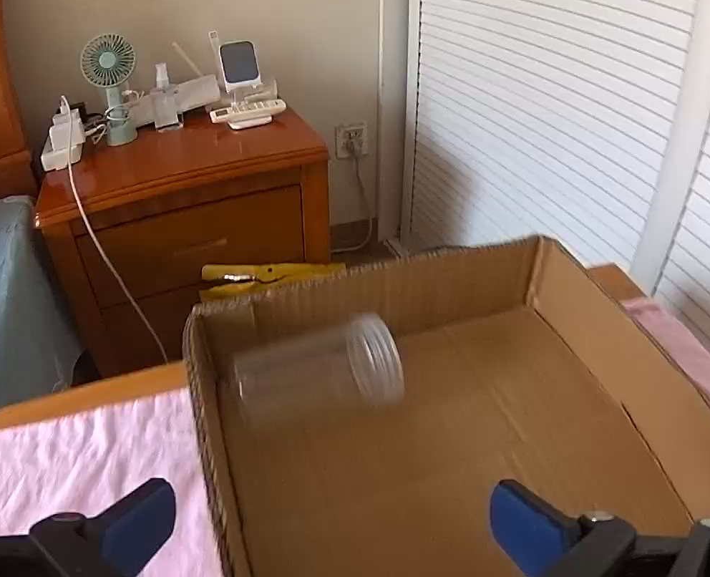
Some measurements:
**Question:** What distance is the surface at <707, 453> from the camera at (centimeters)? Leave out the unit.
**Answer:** 22.9

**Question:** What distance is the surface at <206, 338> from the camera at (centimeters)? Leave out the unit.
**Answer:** 30.8

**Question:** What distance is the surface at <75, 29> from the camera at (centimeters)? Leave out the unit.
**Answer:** 86.8

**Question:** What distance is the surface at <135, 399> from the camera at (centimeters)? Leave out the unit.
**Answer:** 33.5

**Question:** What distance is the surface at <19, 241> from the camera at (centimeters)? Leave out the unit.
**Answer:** 68.2

